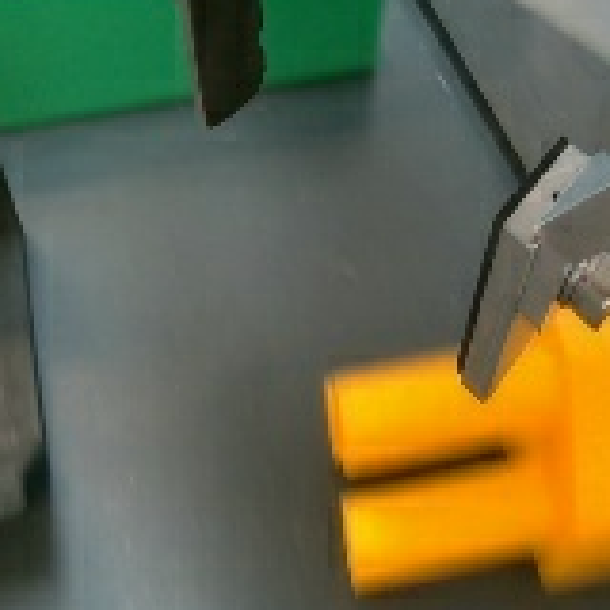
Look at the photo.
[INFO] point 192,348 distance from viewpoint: 8.5 inches
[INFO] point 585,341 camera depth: 6.0 inches
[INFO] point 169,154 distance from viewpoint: 10.2 inches
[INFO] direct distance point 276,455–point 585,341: 3.9 inches
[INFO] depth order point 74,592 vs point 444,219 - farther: point 444,219
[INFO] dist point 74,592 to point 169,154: 5.6 inches
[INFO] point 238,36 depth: 6.1 inches
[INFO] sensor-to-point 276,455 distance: 7.8 inches
